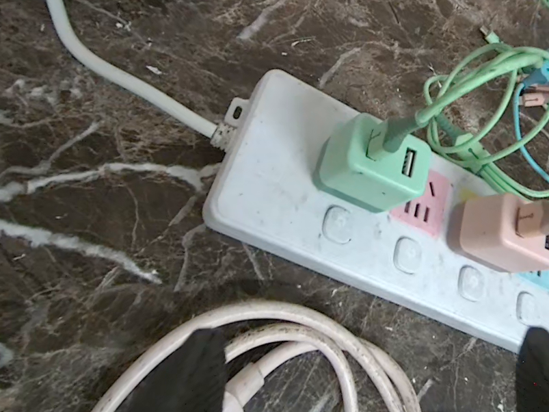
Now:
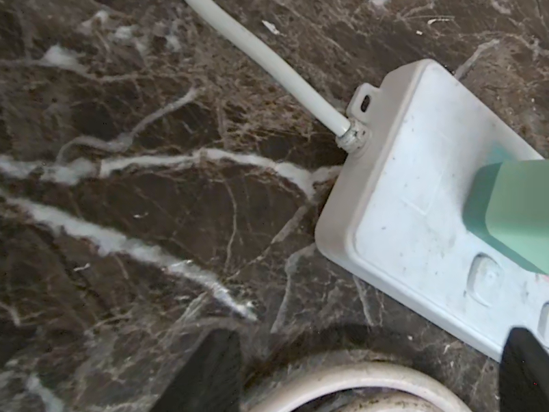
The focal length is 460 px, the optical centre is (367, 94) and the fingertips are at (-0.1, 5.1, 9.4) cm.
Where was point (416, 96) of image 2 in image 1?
[262, 97]
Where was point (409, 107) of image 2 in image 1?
[257, 105]
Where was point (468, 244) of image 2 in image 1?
[320, 199]
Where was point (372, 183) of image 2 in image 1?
[230, 164]
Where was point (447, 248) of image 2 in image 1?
[300, 204]
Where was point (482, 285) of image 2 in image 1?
[333, 227]
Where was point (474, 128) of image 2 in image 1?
[318, 113]
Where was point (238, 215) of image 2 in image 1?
[139, 208]
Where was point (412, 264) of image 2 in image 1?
[269, 218]
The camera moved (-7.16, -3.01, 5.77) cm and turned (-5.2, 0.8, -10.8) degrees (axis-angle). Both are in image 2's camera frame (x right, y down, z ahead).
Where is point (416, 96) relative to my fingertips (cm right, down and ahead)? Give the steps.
Same point in image 1: (262, 97)
Lens distortion: small
With the camera's turn undone = (262, 97) rotated by (5.2, -0.8, 10.8) degrees = (260, 35)
Parallax in x = 260 - 416 = -156 px
Pixels from centre = 260 - 367 = -107 px
Depth = (focal length × move right - pixels from centre × move ahead) / parallax = (460 × (-7.16) - (-107) × 5.77) / (-156) = (-3293.6 - (-617.39)) / (-156) = -2676.21 / (-156) = 17.2 cm
Right of the camera = (x - centre x) × depth / focal length = (416 - 367) × 17.2 / 460 = 1.8 cm
Down from the camera = (y - centre y) × depth / focal length = (96 - 94) × 17.2 / 460 = 0.1 cm
Offset = (right, down, depth) - fingertips = (1.8, 0.1, 17.2) - (-0.1, 5.1, 9.4) = (1.9, -5.0, 7.8) cm
Would closing now pinch that exact spot? no
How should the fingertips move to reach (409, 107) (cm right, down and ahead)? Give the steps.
Same point in image 1: (257, 105)
Lens distortion: small
With the camera's turn undone = (257, 105) rotated by (5.2, -0.8, 10.8) degrees = (254, 42)
Parallax in x = 254 - 409 = -155 px
Pixels from centre = 254 - 367 = -113 px
Depth = (focal length × move right - pixels from centre × move ahead) / parallax = (460 × (-7.16) - (-113) × 5.77) / (-155) = (-3293.6 - (-652.01)) / (-155) = -2641.59 / (-155) = 17.0 cm
Right of the camera = (x - centre x) × depth / focal length = (409 - 367) × 17.0 / 460 = 1.6 cm
Down from the camera = (y - centre y) × depth / focal length = (107 - 94) × 17.0 / 460 = 0.5 cm
Offset = (right, down, depth) - fingertips = (1.6, 0.5, 17.0) - (-0.1, 5.1, 9.4) = (1.7, -4.6, 7.6) cm
Would closing now pinch that exact spot? no
